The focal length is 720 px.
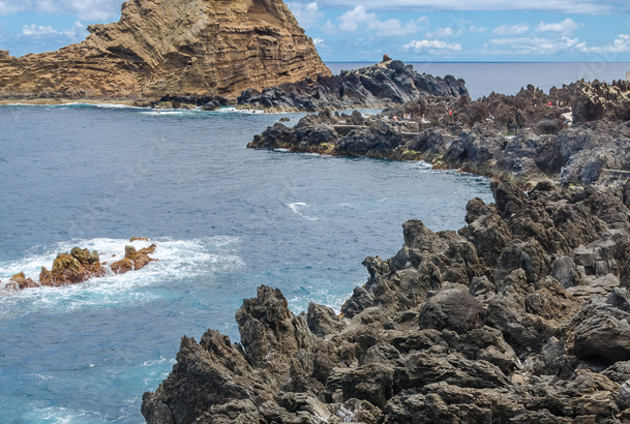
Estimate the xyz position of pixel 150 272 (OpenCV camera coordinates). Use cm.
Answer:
(-993, 369, 4408)

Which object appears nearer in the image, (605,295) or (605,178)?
(605,295)

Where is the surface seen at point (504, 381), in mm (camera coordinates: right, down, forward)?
(4098, 3663, 15408)

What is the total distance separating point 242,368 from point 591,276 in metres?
12.8

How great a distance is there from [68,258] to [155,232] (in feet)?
39.2

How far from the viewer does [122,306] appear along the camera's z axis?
37808mm

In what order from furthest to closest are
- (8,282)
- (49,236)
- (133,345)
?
(49,236)
(8,282)
(133,345)

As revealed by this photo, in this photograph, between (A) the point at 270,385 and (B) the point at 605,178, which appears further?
(B) the point at 605,178

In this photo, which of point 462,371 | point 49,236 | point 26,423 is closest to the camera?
point 462,371

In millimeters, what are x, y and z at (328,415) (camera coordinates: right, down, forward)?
(294, 4413, 15545)

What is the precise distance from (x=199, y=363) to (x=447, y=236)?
64.6 feet

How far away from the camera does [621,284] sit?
70.4 feet

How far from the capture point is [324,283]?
4097cm

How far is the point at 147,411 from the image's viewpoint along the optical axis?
1943cm

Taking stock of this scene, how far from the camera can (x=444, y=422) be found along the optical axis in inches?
553

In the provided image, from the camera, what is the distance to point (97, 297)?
39509mm

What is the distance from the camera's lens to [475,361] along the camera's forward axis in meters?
16.2

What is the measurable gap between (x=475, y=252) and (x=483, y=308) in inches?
369

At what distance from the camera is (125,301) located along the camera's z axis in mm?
38599

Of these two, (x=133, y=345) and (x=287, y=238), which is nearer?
(x=133, y=345)

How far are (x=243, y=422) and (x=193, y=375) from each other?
4353mm

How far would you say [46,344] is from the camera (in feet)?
108

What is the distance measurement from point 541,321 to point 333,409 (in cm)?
610
